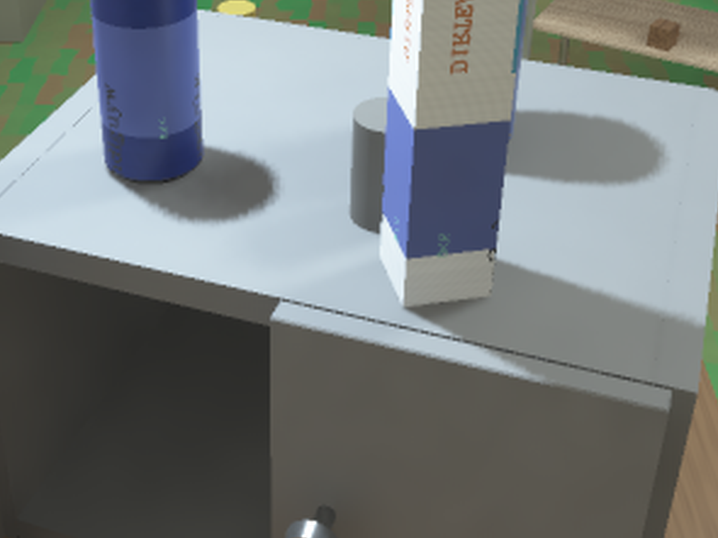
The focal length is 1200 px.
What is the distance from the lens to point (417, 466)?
0.562m

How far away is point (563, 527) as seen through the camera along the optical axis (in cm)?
55.5

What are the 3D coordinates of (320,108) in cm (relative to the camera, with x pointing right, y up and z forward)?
(-2.3, 9.4, 69.6)

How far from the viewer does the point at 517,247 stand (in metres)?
0.590

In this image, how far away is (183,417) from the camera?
78.4 centimetres

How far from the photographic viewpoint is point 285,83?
0.719m

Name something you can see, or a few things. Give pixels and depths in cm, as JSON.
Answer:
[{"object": "can", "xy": [147, 45], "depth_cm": 57.2}, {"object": "box", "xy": [451, 91], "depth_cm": 48.6}]

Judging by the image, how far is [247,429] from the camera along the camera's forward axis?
778 mm

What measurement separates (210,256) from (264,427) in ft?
0.764

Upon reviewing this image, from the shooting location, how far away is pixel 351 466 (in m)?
0.576

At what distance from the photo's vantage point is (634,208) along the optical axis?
0.621 meters

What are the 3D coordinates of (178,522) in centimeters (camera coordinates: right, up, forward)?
(-10.6, -14.8, 71.5)

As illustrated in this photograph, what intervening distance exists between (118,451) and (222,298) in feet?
0.777

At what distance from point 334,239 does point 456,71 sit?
136 mm
